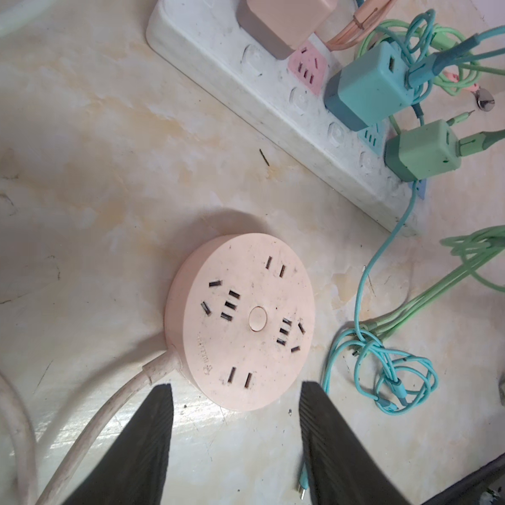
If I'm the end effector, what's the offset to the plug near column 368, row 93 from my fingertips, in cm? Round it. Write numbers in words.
Nine centimetres to the right / nine centimetres up / fifteen centimetres forward.
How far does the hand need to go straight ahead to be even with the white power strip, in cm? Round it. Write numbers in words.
Thirteen centimetres.
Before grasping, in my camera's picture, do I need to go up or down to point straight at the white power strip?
Up.
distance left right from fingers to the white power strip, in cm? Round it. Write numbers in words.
Two centimetres to the left.
